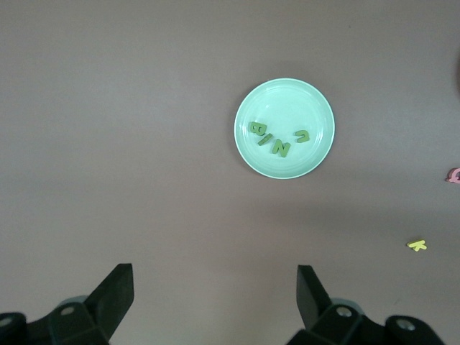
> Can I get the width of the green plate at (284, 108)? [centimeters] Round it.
20
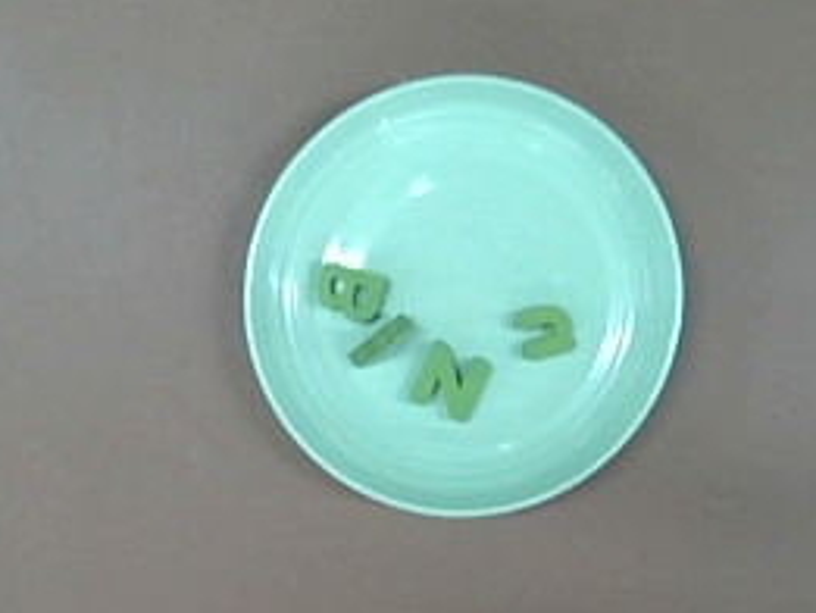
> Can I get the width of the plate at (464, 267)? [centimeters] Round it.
20
